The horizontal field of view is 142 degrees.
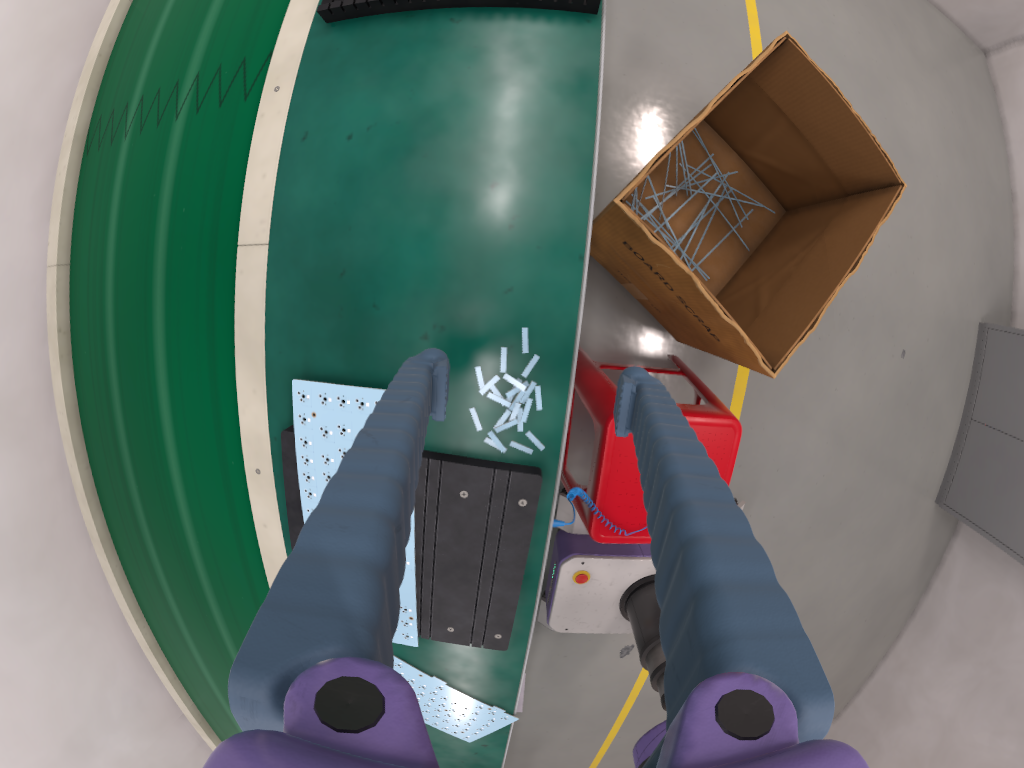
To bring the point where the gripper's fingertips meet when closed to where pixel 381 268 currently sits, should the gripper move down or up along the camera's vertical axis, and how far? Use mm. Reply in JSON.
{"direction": "up", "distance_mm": 108}

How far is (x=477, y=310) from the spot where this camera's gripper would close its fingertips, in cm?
9.7

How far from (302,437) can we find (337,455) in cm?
4.0

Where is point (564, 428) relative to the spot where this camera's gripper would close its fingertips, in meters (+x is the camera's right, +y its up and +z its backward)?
(0.033, -0.036, -0.073)

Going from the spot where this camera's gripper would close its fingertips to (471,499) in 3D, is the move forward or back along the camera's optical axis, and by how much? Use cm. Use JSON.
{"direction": "forward", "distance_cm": 7.2}

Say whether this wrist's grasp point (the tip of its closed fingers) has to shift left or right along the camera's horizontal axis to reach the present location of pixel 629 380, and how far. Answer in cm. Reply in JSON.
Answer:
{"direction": "right", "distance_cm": 6.4}

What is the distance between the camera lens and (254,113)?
0.318 m

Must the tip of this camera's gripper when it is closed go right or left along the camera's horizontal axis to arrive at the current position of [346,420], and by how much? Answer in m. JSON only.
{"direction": "left", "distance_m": 0.167}

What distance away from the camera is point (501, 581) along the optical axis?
0.396 metres

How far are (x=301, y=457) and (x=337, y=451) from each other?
1.72 inches

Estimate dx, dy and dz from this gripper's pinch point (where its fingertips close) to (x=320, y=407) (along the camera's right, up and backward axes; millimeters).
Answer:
(-193, -17, -54)

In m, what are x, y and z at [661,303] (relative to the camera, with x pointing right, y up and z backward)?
(0.339, 0.183, -0.884)

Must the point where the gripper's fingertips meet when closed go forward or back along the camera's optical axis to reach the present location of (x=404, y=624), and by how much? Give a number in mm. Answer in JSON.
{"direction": "forward", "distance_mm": 111}

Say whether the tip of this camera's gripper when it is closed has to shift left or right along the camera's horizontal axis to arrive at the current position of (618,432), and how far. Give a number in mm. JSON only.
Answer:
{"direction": "right", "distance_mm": 56}

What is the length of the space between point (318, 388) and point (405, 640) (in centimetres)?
31.6

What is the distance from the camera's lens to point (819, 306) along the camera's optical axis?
58.9 centimetres

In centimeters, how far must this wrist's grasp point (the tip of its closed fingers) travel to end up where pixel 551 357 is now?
6.8

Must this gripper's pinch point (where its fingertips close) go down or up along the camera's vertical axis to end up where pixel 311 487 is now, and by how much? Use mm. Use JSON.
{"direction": "down", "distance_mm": 100}

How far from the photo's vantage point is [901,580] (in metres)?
1.307

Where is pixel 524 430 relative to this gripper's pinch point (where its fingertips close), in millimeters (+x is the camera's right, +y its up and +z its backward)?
(-4, -38, -74)
